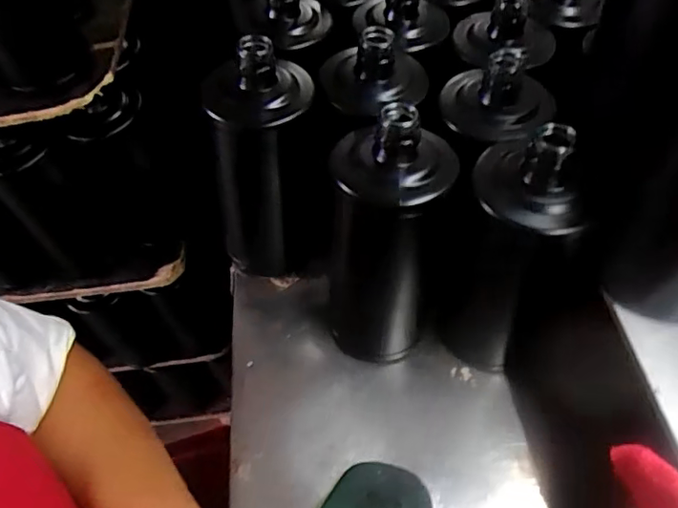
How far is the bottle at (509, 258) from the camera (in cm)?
37.4
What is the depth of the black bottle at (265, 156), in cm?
43.6
